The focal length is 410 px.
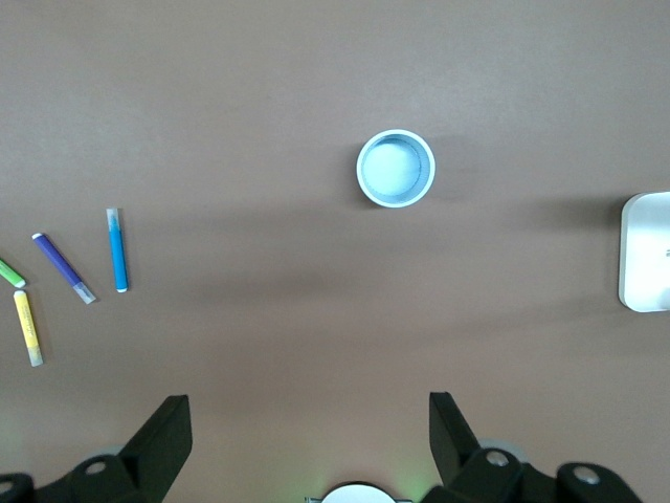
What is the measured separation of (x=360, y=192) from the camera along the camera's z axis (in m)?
0.57

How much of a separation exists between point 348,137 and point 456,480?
1.666 feet

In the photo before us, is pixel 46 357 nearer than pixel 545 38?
No

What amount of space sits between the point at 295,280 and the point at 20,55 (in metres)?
0.50

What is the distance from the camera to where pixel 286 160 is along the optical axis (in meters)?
0.57

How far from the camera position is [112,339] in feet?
2.18

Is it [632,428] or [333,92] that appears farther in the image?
[632,428]

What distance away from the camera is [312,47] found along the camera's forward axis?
53.3 cm

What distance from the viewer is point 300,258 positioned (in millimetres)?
604

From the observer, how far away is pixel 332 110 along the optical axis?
0.55m

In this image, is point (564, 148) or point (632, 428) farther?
point (632, 428)

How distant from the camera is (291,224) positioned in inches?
23.34

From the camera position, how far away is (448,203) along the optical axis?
1.864 ft

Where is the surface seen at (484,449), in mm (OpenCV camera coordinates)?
(41, 55, 113)

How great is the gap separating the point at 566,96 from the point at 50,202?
0.75 metres

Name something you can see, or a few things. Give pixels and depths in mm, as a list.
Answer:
- blue cup [396,168]: 559 mm
- blue marker [118,249]: 613 mm

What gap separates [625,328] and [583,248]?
142 mm

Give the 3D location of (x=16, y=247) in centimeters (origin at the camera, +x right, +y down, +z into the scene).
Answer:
(-50.9, -0.8, 63.5)
